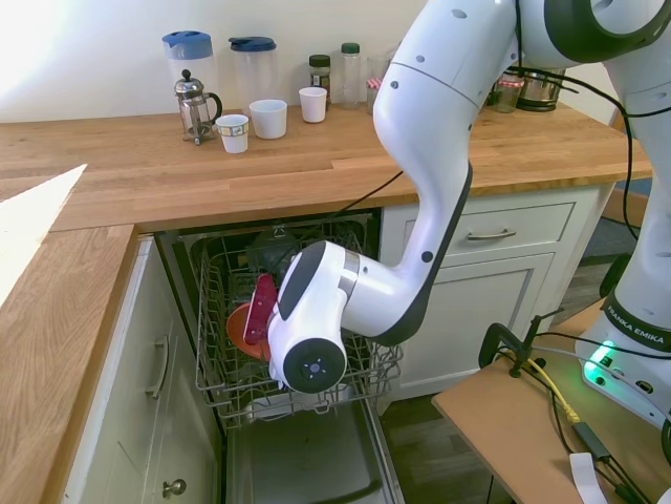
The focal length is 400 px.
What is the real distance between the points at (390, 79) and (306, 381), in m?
0.327
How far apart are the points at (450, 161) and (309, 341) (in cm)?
24.0
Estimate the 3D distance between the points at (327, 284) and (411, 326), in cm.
12.0
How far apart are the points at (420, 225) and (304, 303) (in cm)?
16.8
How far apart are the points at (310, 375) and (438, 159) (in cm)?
26.6
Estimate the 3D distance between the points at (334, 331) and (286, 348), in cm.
5.6
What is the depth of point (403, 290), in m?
0.495
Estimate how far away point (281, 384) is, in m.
0.601
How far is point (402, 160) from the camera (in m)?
0.414
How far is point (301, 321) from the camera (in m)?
0.455
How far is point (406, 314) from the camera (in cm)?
49.5
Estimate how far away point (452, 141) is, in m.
0.396
